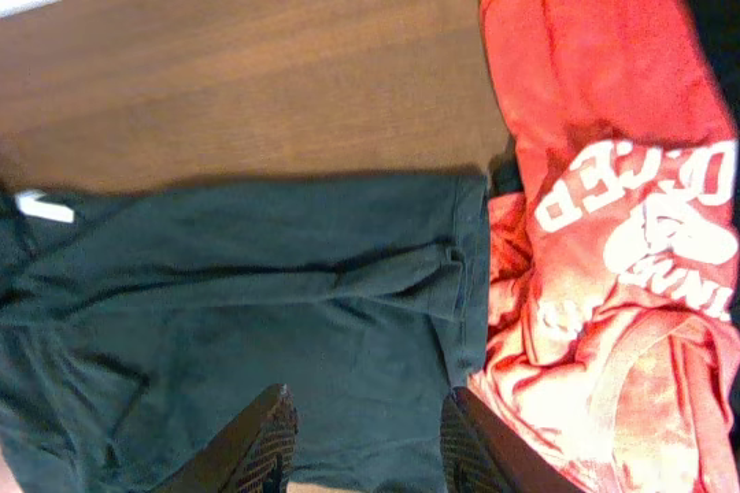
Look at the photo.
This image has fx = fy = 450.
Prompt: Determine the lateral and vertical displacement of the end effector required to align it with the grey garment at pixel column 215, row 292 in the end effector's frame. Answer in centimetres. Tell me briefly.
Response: Move 16.0 cm to the left and 16.7 cm down.

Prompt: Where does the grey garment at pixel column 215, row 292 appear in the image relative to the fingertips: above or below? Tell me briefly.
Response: The grey garment at pixel column 215, row 292 appears above the fingertips in the image.

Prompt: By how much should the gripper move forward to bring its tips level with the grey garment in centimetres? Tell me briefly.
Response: Around 33.0 cm to go.

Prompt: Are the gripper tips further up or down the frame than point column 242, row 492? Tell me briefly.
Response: The gripper tips are further up in the frame.

